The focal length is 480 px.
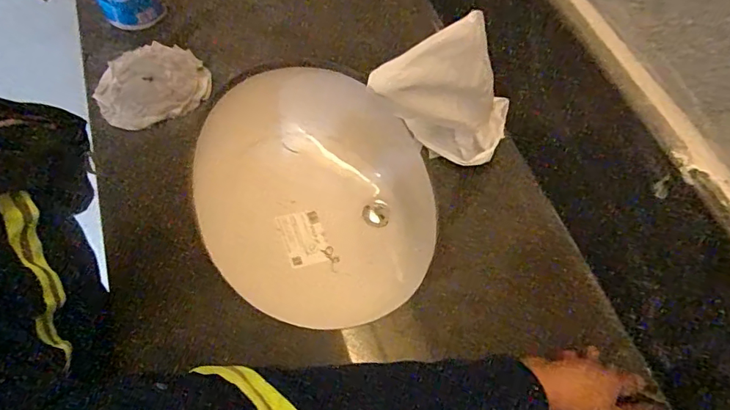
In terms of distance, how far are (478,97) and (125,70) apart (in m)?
0.54

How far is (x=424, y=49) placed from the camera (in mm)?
541

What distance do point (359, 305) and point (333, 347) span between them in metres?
0.25

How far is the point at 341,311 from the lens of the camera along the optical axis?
76.8cm

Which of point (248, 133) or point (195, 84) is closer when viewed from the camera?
point (195, 84)

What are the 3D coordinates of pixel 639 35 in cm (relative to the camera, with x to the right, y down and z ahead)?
(27.0, -16.8, 51.2)

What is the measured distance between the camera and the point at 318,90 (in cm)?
86.9

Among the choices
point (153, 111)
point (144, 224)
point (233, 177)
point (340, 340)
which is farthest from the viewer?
point (233, 177)

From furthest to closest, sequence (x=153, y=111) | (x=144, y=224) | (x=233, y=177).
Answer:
(x=233, y=177) > (x=153, y=111) > (x=144, y=224)

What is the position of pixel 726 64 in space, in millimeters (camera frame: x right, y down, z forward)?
(302, -118, 439)

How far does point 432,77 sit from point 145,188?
0.42m

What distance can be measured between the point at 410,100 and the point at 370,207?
0.33 meters

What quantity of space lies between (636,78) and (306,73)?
20.94 inches

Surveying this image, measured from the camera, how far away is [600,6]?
54.4 cm

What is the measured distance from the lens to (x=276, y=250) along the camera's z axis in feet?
2.64

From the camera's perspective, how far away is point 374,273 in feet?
2.71

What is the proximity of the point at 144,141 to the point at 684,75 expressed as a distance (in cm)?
65.7

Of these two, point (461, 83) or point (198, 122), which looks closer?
point (461, 83)

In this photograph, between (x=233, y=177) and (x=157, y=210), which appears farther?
(x=233, y=177)

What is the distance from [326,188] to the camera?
2.850ft

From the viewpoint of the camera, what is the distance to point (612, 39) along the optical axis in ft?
1.74

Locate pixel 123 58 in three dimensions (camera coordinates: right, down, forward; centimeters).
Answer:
(-39.4, -23.9, 76.0)

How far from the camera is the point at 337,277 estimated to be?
80.5 cm
